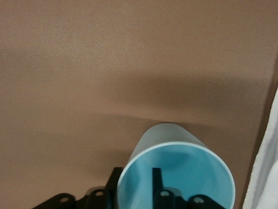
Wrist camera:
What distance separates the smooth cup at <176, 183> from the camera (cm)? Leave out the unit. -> 18.4
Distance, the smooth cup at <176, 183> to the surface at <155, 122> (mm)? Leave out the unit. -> 63
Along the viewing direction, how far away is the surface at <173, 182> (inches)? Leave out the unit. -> 7.3
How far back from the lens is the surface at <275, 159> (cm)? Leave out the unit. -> 19.5
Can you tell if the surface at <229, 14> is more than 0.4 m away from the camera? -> no
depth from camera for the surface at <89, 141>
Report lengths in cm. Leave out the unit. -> 20.3
